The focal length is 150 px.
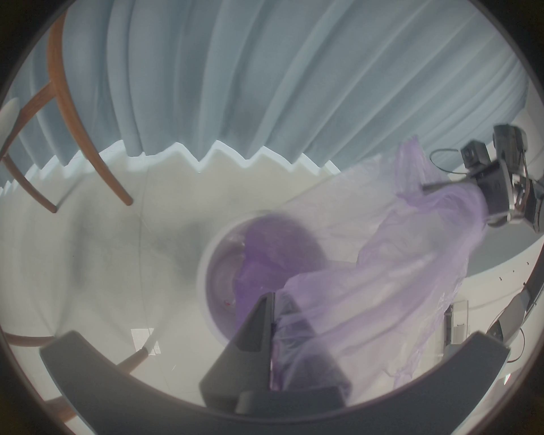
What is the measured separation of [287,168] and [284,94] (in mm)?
341

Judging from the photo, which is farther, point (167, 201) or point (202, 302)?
point (167, 201)

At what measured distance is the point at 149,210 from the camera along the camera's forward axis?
1.178 ft

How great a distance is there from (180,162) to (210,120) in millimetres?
196

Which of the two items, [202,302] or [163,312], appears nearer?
[202,302]

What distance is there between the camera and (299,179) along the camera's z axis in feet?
2.212

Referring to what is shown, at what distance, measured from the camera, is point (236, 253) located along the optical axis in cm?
38.1

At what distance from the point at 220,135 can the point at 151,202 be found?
1.147ft

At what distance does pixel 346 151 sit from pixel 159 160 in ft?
2.865

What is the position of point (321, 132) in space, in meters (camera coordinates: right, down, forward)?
(0.224, -0.386, 0.582)

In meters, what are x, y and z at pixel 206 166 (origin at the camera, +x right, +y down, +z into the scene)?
(-0.242, -0.192, 0.500)

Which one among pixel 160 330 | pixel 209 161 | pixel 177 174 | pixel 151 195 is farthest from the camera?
pixel 209 161

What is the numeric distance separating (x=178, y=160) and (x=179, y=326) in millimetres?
531

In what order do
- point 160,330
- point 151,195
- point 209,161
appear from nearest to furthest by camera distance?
point 160,330 < point 151,195 < point 209,161

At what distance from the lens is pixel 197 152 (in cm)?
42.7

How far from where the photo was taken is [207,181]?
479 millimetres

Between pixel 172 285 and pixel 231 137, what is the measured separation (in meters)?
0.525

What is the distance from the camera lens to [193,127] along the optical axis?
360 mm

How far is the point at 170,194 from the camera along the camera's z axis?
15.94 inches

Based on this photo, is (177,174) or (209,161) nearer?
(177,174)

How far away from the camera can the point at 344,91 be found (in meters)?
0.341

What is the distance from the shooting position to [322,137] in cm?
60.0

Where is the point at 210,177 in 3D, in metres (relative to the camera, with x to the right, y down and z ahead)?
(-0.218, -0.142, 0.488)
